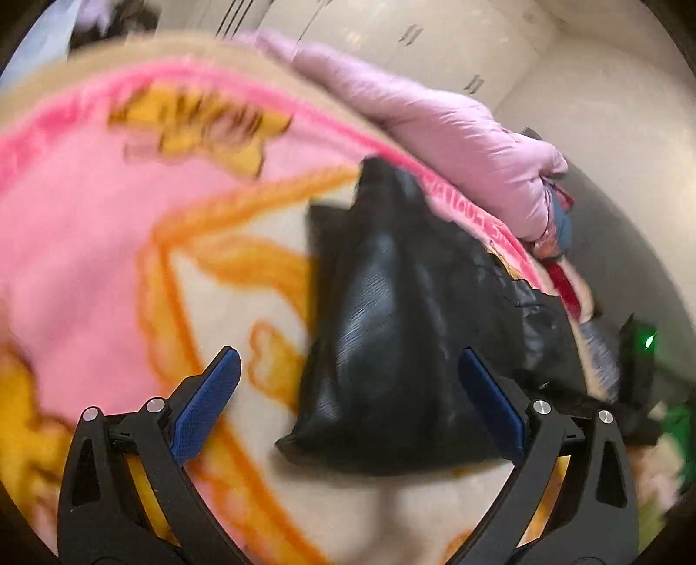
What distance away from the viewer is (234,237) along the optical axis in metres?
0.175

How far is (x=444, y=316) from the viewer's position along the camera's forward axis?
0.554ft

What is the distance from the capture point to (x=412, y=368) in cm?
12.5

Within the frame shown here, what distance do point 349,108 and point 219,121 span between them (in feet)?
2.128

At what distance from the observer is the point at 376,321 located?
0.129m

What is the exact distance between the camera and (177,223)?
15.2 cm

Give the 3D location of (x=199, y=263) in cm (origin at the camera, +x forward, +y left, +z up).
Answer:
(14.6, 9.1, 0.8)

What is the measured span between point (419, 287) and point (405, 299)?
0.73 inches

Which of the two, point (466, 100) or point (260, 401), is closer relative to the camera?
point (260, 401)

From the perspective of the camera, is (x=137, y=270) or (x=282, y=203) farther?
(x=282, y=203)

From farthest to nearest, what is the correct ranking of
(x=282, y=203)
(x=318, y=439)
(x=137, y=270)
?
(x=282, y=203) > (x=137, y=270) > (x=318, y=439)

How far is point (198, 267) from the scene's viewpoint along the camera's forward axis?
5.66 inches

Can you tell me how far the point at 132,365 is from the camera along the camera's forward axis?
0.089m

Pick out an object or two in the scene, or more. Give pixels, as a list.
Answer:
- pink blanket (87, 226)

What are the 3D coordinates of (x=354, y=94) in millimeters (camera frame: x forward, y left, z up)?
(718, -22, 585)

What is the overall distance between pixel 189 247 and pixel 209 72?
1.477 ft

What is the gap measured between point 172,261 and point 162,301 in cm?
2.8

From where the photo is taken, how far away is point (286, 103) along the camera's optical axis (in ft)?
1.315
